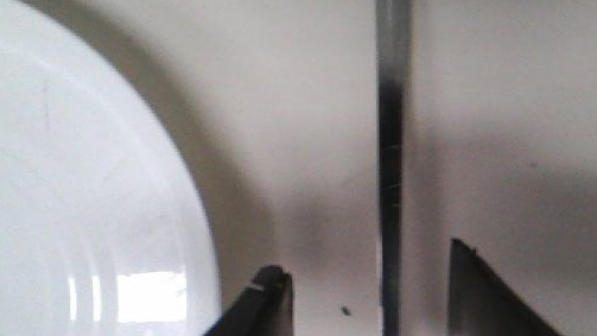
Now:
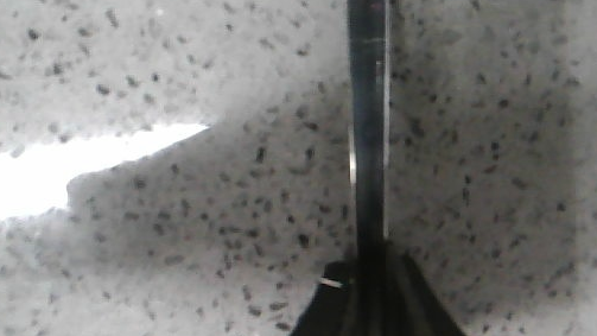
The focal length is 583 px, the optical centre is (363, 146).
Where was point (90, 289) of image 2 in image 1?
out of view
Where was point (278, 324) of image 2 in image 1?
out of view
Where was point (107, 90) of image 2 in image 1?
out of view
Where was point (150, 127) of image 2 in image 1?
out of view
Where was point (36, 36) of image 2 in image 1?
out of view
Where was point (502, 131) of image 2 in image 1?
out of view
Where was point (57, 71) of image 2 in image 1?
out of view
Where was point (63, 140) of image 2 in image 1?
out of view
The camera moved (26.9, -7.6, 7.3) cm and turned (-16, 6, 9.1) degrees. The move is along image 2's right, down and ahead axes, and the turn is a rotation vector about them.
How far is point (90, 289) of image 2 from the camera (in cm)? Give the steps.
In image 1: out of view, so can't triangulate
Depth by eye ≈ 12.0 cm
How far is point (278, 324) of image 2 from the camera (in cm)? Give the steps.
In image 1: out of view, so can't triangulate
Depth by eye ≈ 12.8 cm
